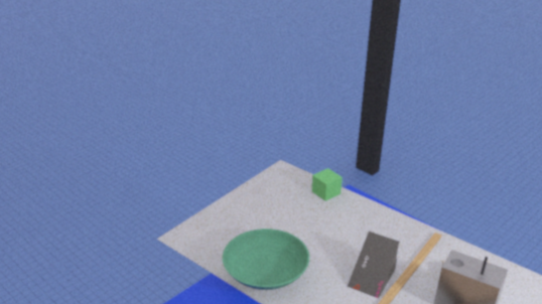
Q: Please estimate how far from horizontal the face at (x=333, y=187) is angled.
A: 89°.
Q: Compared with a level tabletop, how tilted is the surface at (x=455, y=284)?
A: 90°.
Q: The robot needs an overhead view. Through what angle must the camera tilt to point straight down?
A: 59°.
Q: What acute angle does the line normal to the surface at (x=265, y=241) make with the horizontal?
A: 41°.
